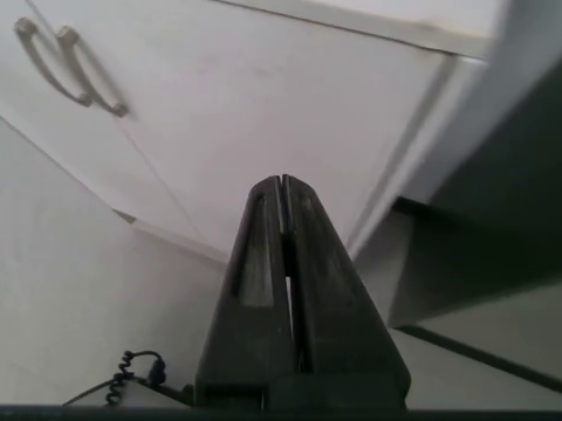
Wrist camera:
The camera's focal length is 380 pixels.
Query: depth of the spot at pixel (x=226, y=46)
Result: 10.1 in.
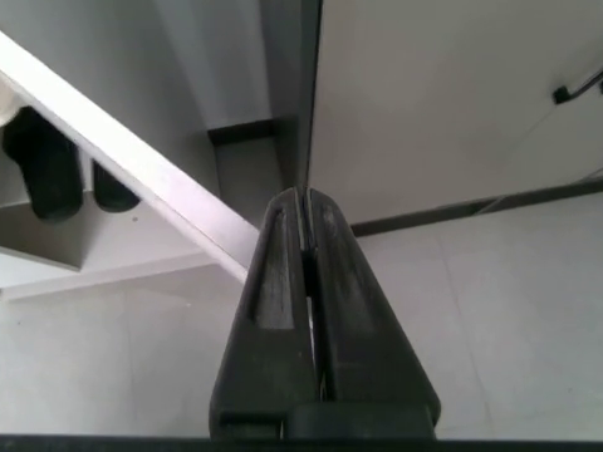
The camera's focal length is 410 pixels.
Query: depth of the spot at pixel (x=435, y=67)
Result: 13.6 in.
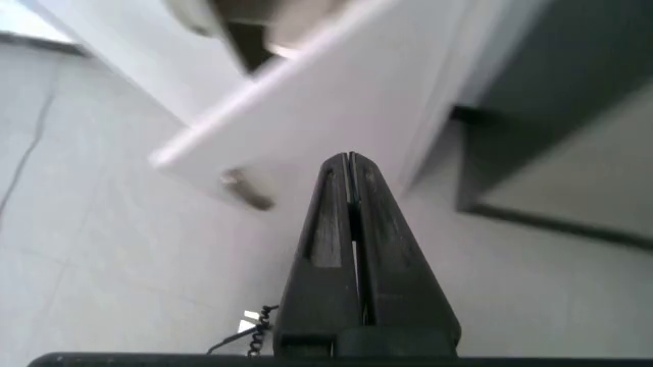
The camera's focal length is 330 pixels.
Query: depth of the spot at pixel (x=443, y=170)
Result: 41.2 in.
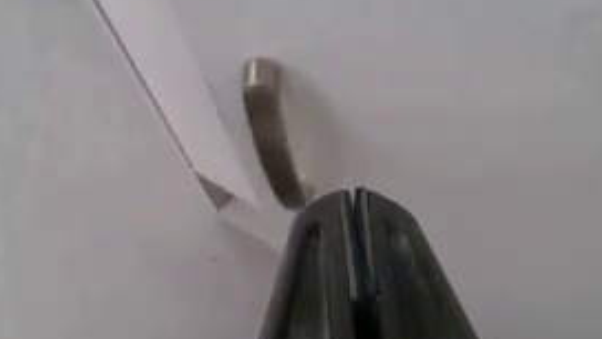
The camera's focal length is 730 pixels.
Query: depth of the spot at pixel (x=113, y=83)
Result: 48.9 in.
